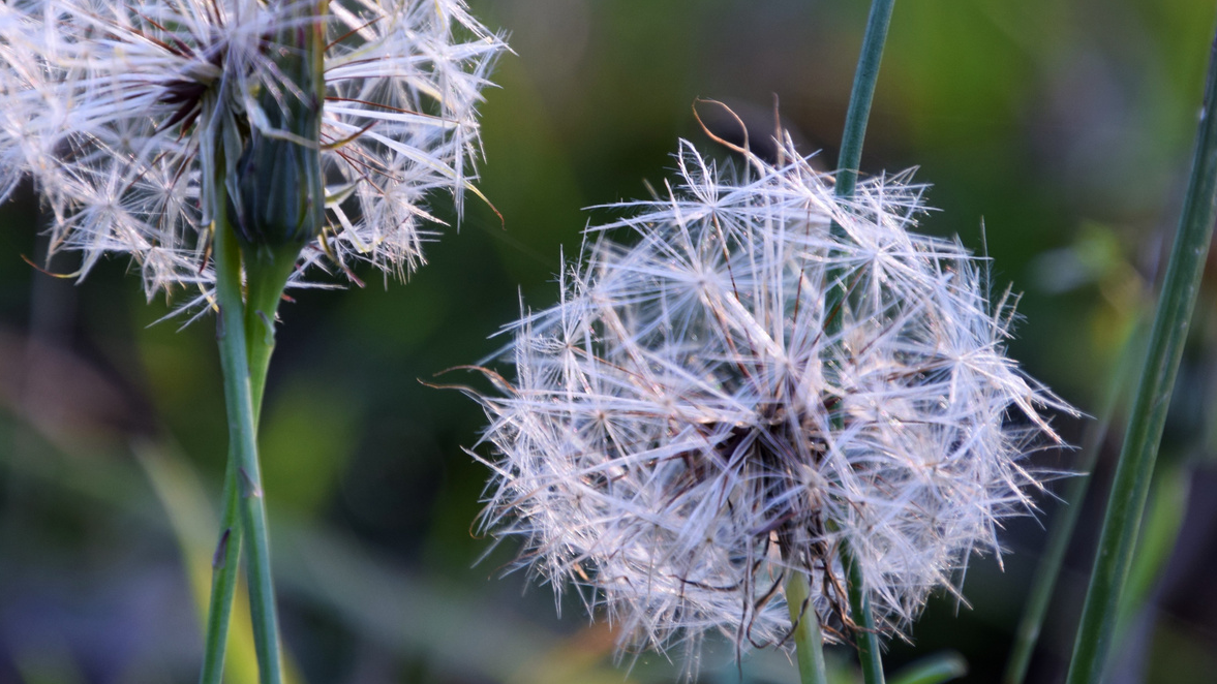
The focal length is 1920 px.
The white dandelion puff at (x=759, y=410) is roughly 0.038 m across.
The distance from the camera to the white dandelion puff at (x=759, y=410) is 0.134 m.
